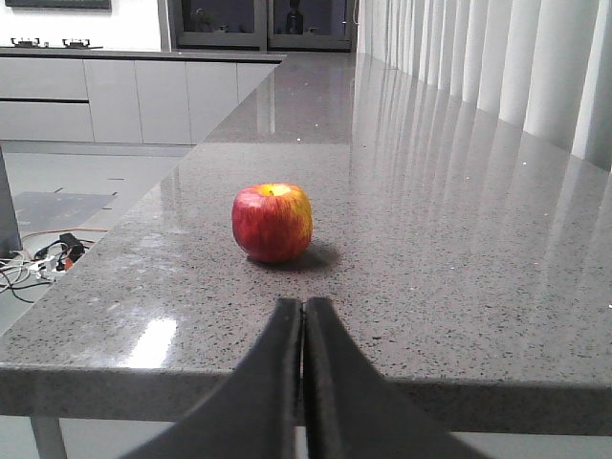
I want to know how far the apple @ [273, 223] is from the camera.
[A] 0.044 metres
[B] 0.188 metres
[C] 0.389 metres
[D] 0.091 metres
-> C
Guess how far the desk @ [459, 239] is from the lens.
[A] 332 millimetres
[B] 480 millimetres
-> B
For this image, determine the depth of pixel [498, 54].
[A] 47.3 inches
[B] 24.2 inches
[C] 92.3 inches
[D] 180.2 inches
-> A
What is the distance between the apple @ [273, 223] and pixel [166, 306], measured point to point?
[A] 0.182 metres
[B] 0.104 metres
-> B
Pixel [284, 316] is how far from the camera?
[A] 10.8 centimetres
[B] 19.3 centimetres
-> A
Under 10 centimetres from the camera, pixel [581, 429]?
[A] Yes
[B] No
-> B
